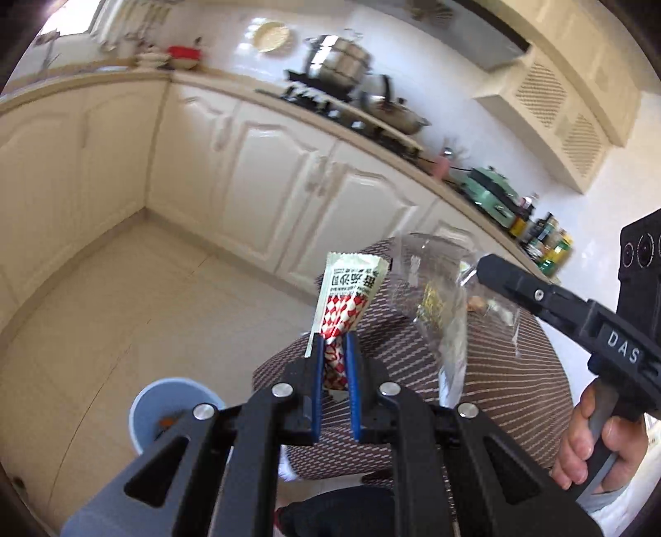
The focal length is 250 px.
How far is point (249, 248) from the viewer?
1.083m

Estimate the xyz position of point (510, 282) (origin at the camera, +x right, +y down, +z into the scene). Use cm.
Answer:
(8.2, 0.3, 9.7)

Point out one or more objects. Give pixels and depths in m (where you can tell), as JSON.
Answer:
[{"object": "green appliance", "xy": [492, 194], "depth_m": 0.897}, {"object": "red-and-white sauce sachet", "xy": [351, 289]}, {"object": "blue bin", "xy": [165, 409], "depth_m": 0.521}]

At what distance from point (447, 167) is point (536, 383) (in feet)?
3.631

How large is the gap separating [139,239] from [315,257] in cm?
87.1

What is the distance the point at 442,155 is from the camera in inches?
43.63

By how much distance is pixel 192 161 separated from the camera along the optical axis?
34.57 inches

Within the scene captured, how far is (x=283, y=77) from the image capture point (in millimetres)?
1077

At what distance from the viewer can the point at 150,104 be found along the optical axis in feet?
2.150

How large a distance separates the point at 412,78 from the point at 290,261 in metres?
1.150

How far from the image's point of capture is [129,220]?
3.050 ft

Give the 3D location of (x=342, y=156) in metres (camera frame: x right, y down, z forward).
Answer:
(0.035, -0.410, 0.805)

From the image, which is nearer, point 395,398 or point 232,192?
point 395,398

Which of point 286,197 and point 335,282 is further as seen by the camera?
point 286,197

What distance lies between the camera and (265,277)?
116.7cm

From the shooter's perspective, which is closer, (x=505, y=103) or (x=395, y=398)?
(x=395, y=398)

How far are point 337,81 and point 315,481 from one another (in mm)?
1509

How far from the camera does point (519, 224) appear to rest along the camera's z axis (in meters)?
1.041
